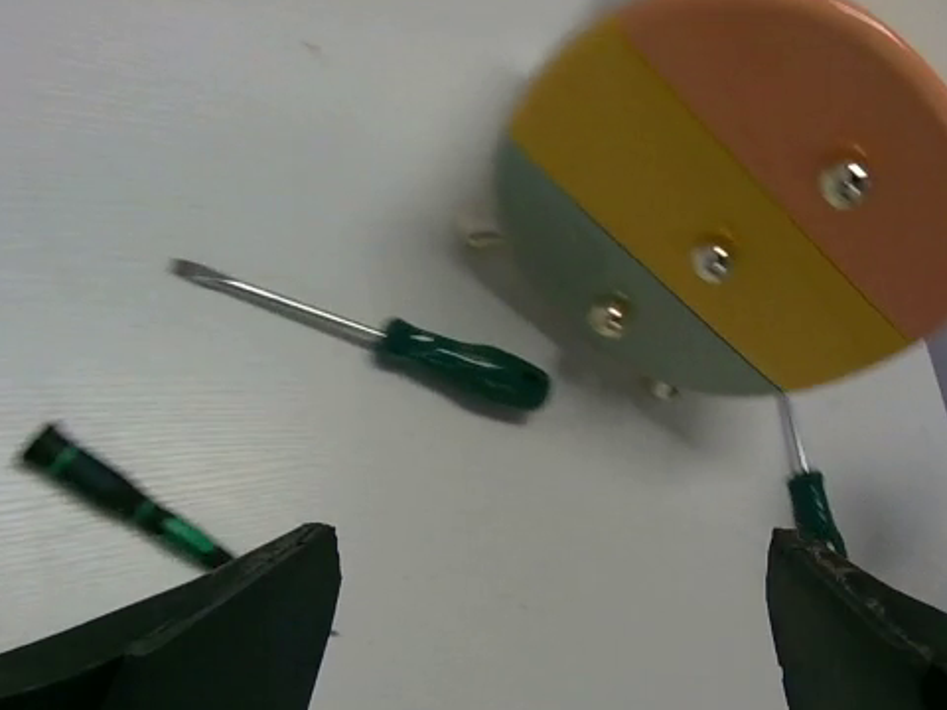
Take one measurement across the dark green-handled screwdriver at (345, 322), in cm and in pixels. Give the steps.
Physical size ≈ 19.4 cm
Endpoints: (172, 260), (545, 394)
Size in the image = √((545 - 172)² + (394 - 260)²) = 396 px
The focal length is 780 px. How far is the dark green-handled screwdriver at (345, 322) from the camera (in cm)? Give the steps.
Depth = focal length · physical size / size in the image = 780 · 19.4 / 396 = 38.2 cm
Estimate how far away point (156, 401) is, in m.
0.338
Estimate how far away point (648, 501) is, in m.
0.496
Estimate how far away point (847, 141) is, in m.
0.314
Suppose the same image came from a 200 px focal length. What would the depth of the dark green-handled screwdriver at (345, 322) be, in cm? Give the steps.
Depth = focal length · physical size / size in the image = 200 · 19.4 / 396 = 9.8 cm
